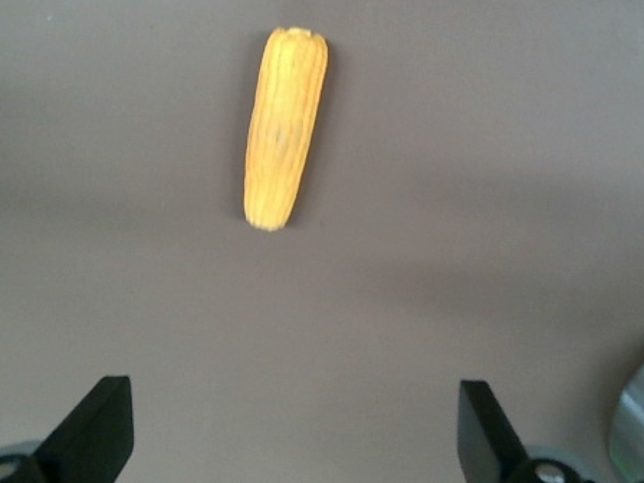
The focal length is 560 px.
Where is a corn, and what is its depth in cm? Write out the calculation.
Position in the image: (293, 66)
Edge pixels: (260, 227), (301, 29)
Span in pixels = √((301 - 260)² + (227 - 29)²) = 202 px
True span ≈ 15.5 cm
Distance from the camera = focal length · true span / span in pixels = 560 · 15.5 / 202 = 43.0 cm
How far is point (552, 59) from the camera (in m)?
0.439
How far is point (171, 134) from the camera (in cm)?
46.0
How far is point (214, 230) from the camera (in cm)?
48.2
